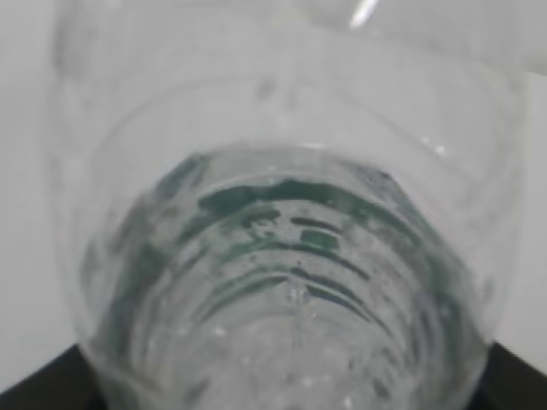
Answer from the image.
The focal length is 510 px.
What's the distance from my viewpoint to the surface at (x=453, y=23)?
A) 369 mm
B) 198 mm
A
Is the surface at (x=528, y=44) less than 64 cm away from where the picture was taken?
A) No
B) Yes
B
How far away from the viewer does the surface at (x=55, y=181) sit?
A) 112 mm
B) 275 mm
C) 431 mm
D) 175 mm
B
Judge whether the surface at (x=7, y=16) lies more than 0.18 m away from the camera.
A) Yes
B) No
A
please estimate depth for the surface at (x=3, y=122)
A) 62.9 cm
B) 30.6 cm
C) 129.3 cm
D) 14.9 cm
B
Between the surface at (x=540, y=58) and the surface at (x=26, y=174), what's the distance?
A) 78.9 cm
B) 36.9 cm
B
